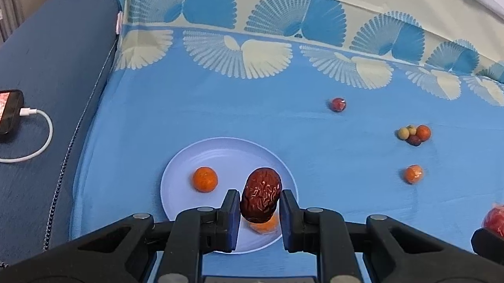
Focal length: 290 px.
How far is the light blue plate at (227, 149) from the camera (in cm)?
45.0
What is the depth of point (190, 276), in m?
0.062
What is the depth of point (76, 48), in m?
0.424
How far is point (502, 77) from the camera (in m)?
0.915
